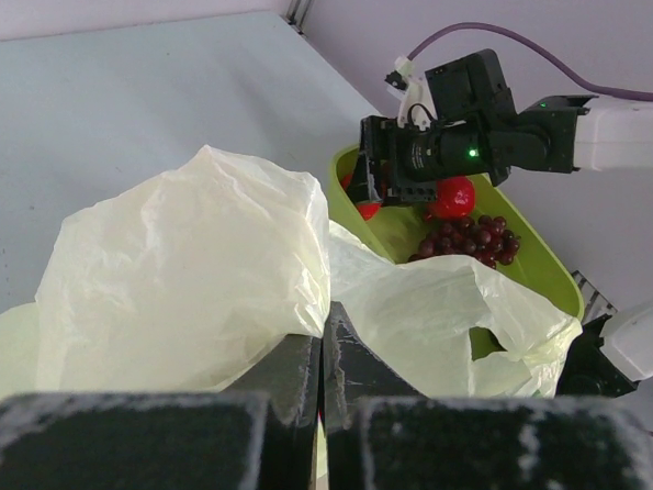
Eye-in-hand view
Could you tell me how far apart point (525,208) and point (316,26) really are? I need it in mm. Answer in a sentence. The Euclidean distance from point (525,208) to point (316,26) measures 540 mm.
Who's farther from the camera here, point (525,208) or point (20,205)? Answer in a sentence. Of the pair point (525,208) and point (20,205), the one farther out is point (525,208).
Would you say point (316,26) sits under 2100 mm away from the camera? yes
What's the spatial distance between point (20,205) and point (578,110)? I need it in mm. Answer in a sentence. As the crow flies, point (20,205) to point (578,110) is 542 mm.
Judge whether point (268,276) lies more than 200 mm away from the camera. no
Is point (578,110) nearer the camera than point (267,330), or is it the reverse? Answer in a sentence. In the depth comparison of point (578,110) and point (267,330), the closer one is point (267,330).
